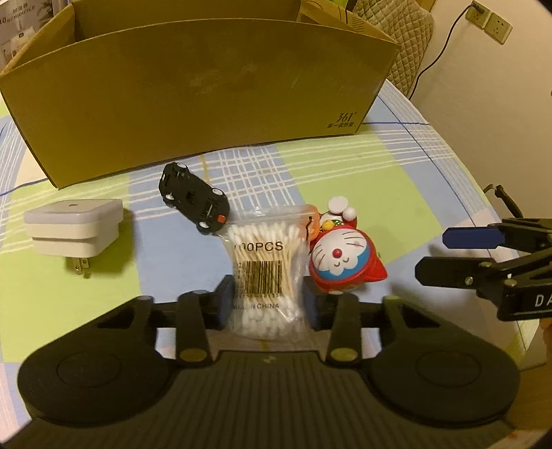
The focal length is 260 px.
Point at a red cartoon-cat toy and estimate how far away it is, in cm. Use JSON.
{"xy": [344, 259], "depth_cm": 15.2}
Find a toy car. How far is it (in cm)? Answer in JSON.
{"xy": [202, 203], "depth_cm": 18.2}
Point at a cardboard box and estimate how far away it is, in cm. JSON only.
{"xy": [121, 85], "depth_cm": 13.2}
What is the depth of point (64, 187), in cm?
18.0
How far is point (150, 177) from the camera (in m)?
0.205
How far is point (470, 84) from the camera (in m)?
0.565
